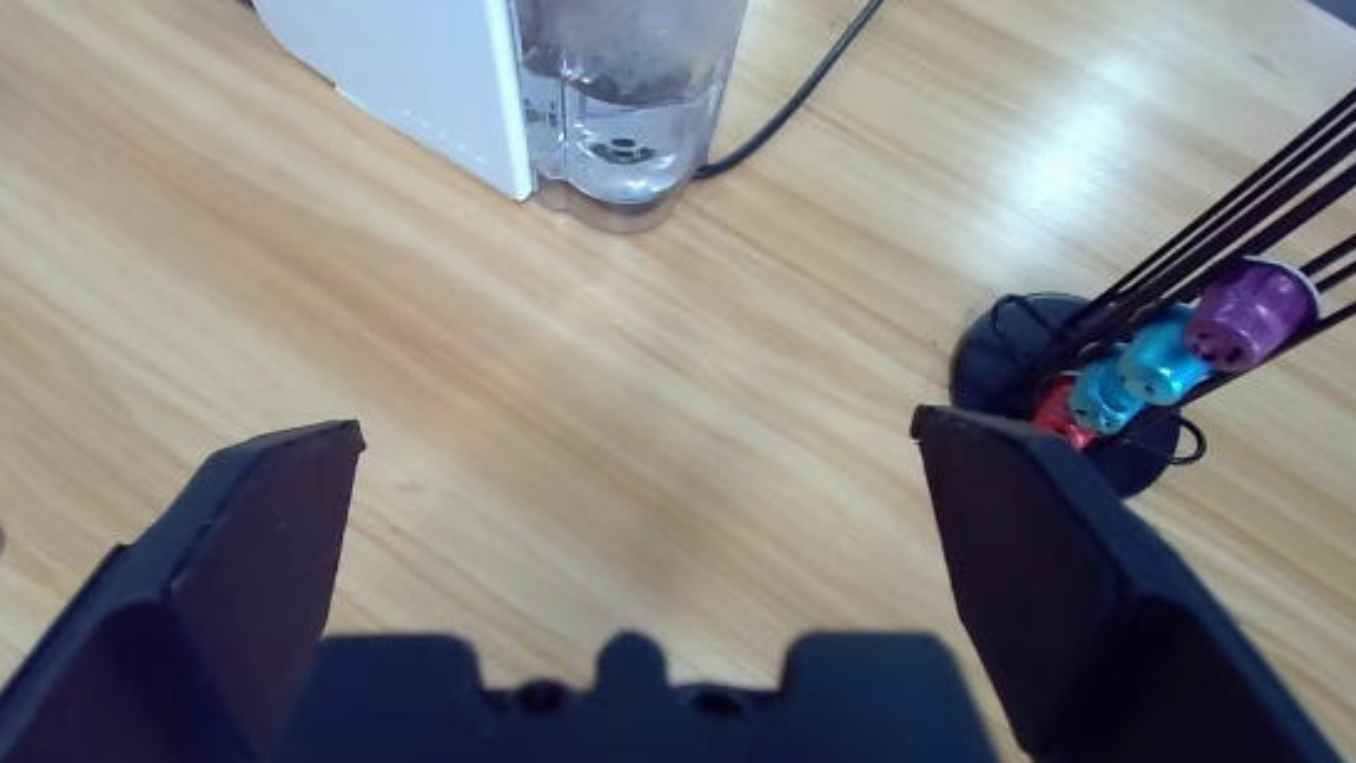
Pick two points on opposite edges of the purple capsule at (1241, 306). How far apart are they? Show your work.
Real span ≈ 2.7 cm
Opposite edges: (1218, 279), (1276, 347)
Apparent span = √((1276 - 1218)² + (347 - 279)²) = 89 px
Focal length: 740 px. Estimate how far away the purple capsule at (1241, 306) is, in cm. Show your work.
Distance = focal length × real span / apparent span = 740 × 2.7 / 89 = 22.4 cm
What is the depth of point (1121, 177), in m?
0.406
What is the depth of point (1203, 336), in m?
0.241
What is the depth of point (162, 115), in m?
0.390
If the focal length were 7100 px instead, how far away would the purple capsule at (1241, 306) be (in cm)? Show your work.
Distance = focal length × real span / apparent span = 7100 × 2.7 / 89 = 215.4 cm
